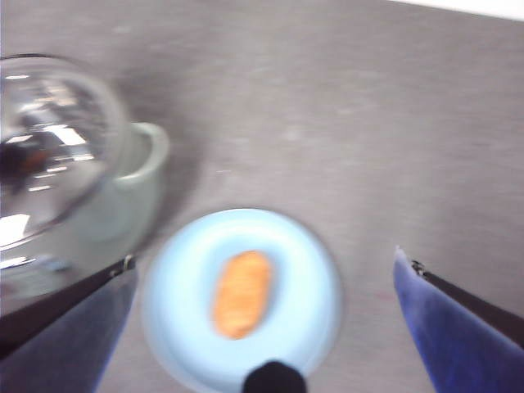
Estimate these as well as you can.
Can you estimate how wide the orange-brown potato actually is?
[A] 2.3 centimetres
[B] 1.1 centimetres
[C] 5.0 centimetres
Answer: C
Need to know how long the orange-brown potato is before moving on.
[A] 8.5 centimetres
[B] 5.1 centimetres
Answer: A
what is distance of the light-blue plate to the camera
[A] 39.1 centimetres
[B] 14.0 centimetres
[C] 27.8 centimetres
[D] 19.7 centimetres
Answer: A
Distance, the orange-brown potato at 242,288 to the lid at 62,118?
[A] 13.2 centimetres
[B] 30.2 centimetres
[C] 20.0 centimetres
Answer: B
